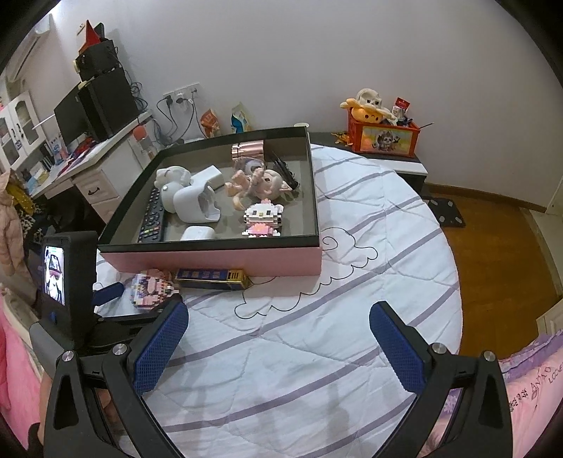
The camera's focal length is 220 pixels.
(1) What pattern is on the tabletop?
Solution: Grey marble-like veins on white
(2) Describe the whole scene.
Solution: A marble-patterned table stands in a room with pale walls and a brown wood-look floor, and a large open box on it holds white, beige and dark items. Black gripper parts with blue tips reach in from the bottom of the view. Behind the table are a cluttered white desk on the left and a small orange box with a plush toy on top on the right.
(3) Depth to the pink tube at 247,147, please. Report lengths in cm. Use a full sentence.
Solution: The z-distance from the camera to the pink tube at 247,147 is 31.9 centimetres.
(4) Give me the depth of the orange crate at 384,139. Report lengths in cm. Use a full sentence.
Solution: The depth of the orange crate at 384,139 is 83.0 centimetres.
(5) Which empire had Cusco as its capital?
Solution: The Inca Empire
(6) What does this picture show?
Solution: A gripper with blue-tipped fingers is over a white marble-patterned table that holds a large open tray of assorted items.
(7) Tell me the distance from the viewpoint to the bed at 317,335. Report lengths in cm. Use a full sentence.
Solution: The bed at 317,335 appears at a camera distance of 17.9 centimetres.
